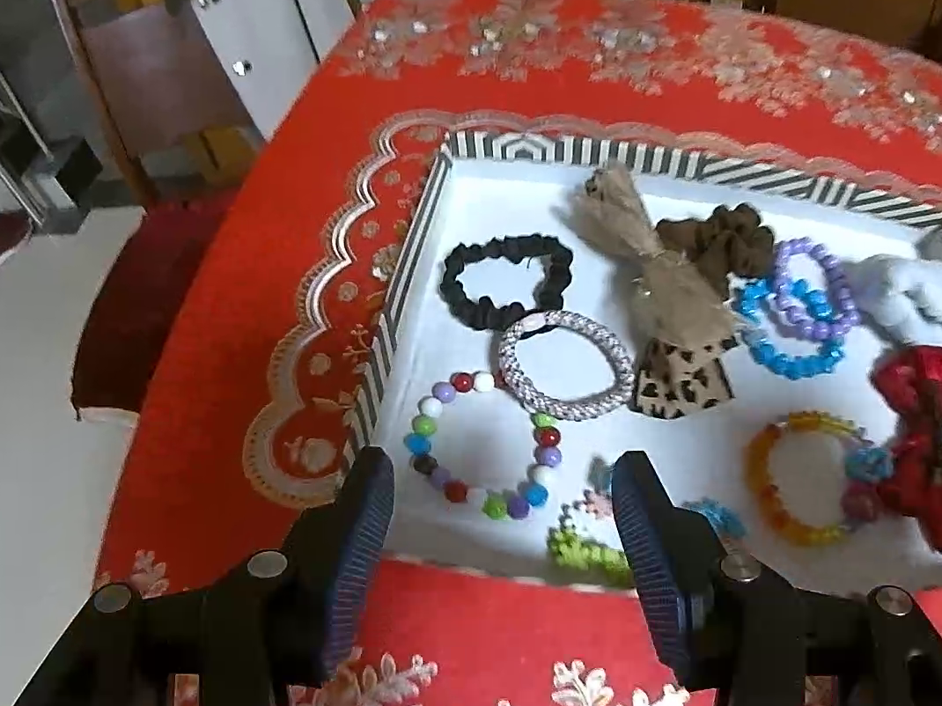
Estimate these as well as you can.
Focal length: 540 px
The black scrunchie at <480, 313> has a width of 0.066 meters.
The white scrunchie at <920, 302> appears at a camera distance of 0.226 meters.
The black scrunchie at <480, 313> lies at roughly 0.262 meters from the camera.
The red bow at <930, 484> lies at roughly 0.197 meters from the camera.
